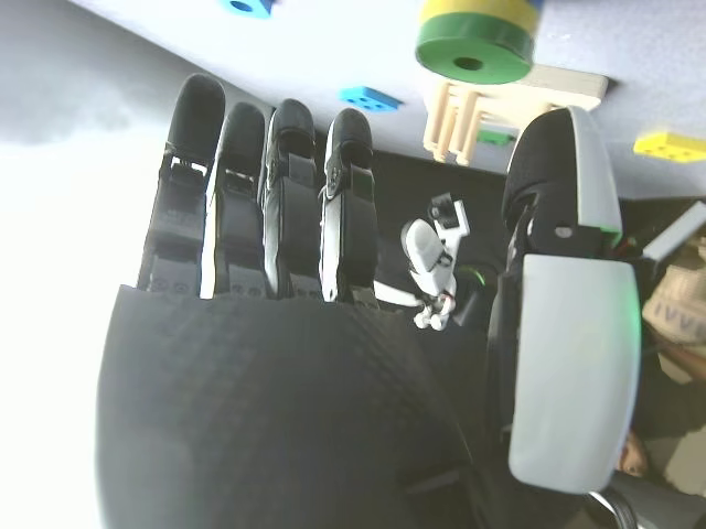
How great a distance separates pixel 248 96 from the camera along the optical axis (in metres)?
0.512
